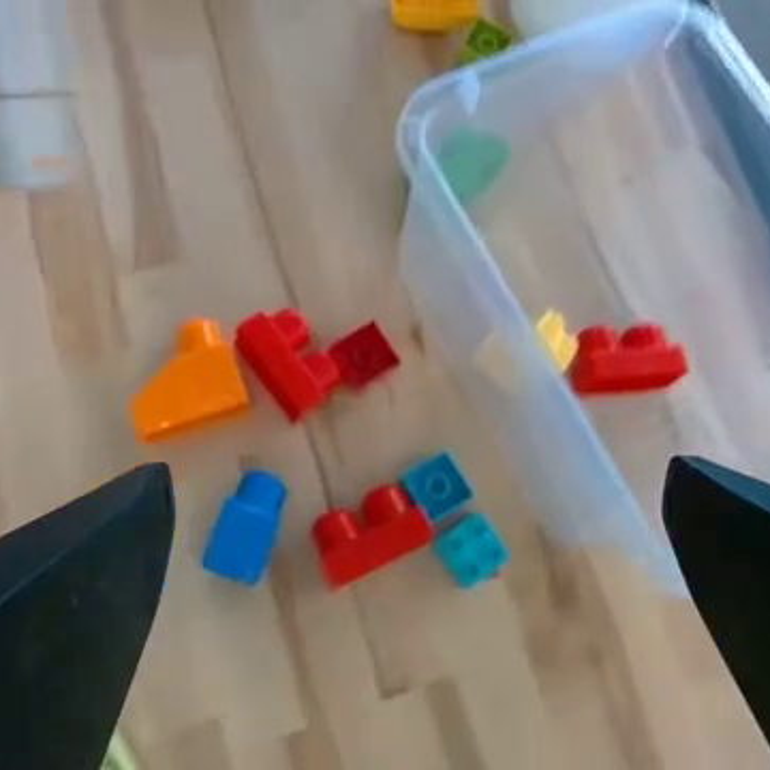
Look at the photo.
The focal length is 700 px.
Question: Quick check: width of the blue block near column 249, row 525? Roughly is fine. Reply in plain English.
Answer: Best guess: 3 cm.

Question: What's the depth to the red block near column 629, row 356? Roughly is fine. Reply in plain English.
Answer: The depth is 42 cm.

Question: What is the length of the blue block near column 249, row 525 at its widest or tallest, whichever is longer? Roughly is fine. Reply in plain English.
Answer: 6 cm end to end.

Question: How far back from the lens is the orange block near column 187, row 381? Roughly is fine. Reply in plain English.
Answer: Around 39 cm.

